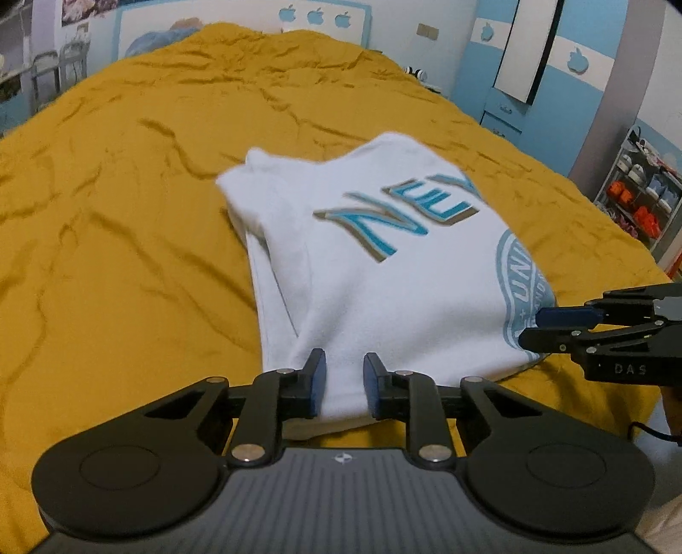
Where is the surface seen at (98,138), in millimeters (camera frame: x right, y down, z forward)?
(-435, -259, 388)

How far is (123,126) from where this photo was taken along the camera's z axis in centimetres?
43.8

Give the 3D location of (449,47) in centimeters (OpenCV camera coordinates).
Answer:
(77.6, -173.7, 173.1)

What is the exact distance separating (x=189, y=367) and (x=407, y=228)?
0.179 meters

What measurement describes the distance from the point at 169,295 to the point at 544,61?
2029mm

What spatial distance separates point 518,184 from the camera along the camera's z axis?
1.605ft

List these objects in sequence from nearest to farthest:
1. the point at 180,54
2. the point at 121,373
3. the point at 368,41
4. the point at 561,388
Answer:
the point at 121,373 < the point at 561,388 < the point at 180,54 < the point at 368,41

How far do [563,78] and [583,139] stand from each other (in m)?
0.368

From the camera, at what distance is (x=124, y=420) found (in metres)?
0.060

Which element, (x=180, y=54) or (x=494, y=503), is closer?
(x=494, y=503)

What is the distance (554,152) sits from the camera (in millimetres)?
1351

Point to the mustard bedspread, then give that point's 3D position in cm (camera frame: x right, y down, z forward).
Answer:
[106,255], at (-17.7, -2.1, 18.7)

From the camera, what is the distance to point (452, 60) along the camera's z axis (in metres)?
1.821

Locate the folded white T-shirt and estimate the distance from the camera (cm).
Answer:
(383, 272), 19.1 cm

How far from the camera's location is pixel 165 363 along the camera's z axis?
0.140 meters

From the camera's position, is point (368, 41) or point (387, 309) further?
point (368, 41)

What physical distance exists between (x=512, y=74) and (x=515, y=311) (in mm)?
2038

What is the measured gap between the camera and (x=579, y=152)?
1197mm

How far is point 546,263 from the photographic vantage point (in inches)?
11.05
